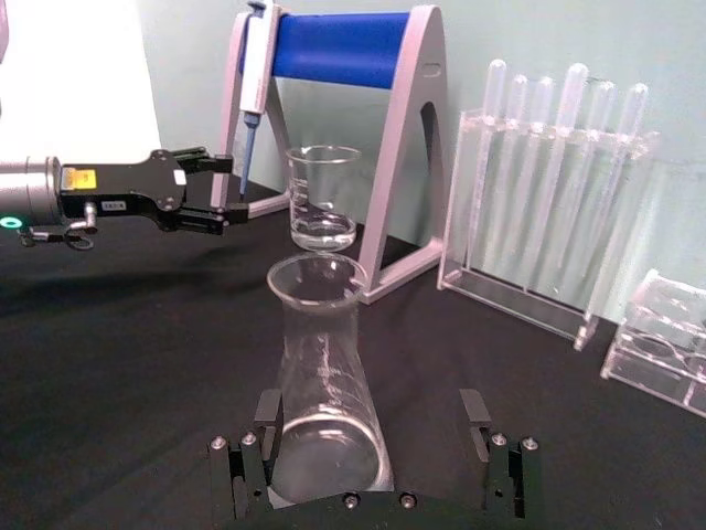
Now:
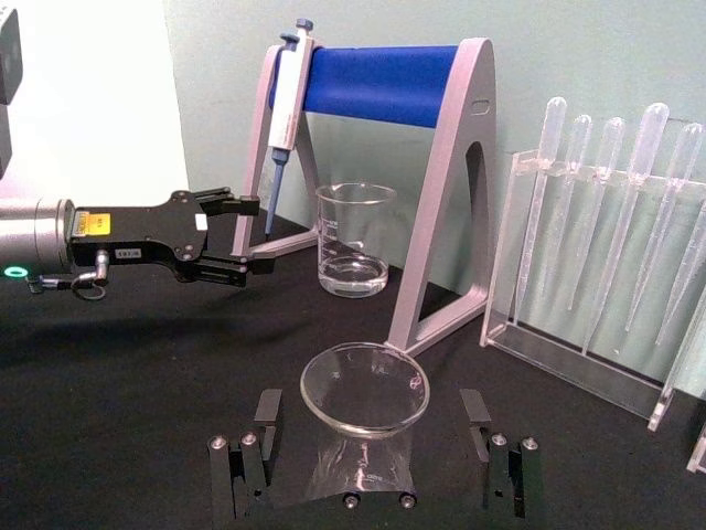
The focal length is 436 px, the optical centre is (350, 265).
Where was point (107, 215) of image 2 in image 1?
[92, 171]
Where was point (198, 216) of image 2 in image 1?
[176, 172]
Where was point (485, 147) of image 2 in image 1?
[438, 107]
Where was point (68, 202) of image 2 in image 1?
[55, 159]
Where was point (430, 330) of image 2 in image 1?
[393, 275]
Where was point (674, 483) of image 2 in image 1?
[588, 385]
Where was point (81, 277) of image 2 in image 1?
[72, 226]
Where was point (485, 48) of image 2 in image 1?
[434, 14]
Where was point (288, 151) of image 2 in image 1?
[259, 115]
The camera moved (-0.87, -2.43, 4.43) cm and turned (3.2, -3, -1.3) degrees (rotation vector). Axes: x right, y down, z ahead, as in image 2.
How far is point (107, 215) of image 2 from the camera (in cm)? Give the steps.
In image 1: (92, 171)
Lens distortion: small
With the camera's turn undone = (92, 171) rotated by (-3.2, 3, 1.3) degrees = (126, 193)
Parallax in y = 193 − 215 = -22 px
Pixels from centre = 193 − 265 = -72 px
Depth = (focal length × move down − pixels from centre × move ahead) / parallax = (436 × (-2.43) − (-72) × 4.43) / (-22) = (-1059.48 − (-318.96)) / (-22) = -740.52 / (-22) = 33.7 cm
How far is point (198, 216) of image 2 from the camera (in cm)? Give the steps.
In image 1: (176, 172)
Lens distortion: small
With the camera's turn undone = (176, 172) rotated by (-3.2, 3, 1.3) degrees = (205, 195)
Parallax in y = 195 − 216 = -21 px
Pixels from centre = 195 − 265 = -70 px
Depth = (focal length × move down − pixels from centre × move ahead) / parallax = (436 × (-2.43) − (-70) × 4.43) / (-21) = (-1059.48 − (-310.1)) / (-21) = -749.38 / (-21) = 35.7 cm
